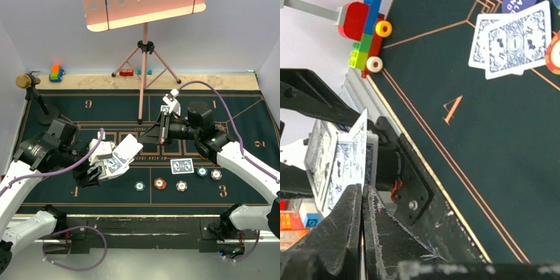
Query: If you stretched a string from the box @ x=326, y=161 straight to pixel x=495, y=20, how long would it be (metres)?
Result: 0.278 m.
Query: What distance separates pixel x=495, y=20 from the camera (metres)?
Result: 0.436 m.
Query: how far between pixel x=344, y=21 and pixel x=385, y=233
Use metres.
Result: 0.574 m.
Query: In terms of depth, which comes first from the camera: pixel x=344, y=21 or the box @ x=326, y=161?
Result: The box @ x=326, y=161.
